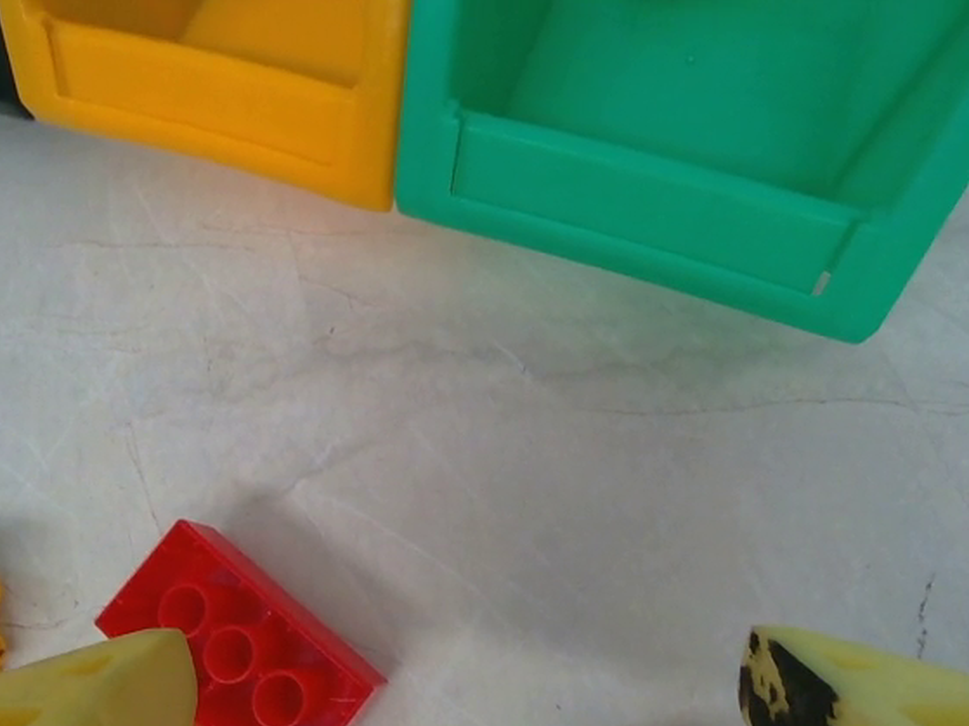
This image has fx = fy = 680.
Q: If a marble started at the red lego at pixel (x=283, y=687) and rolled straight toward the left edge of the photo, would it cross the photo's centre line?
A: No
Q: Sweeping sideways from the photo's centre, which direction gets you to the edge without ever passing the red lego at pixel (x=283, y=687), right or left?
A: Right
Q: Is a small leftward camera yaw a good way to centre the orange bin at pixel (x=276, y=84)?
A: Yes
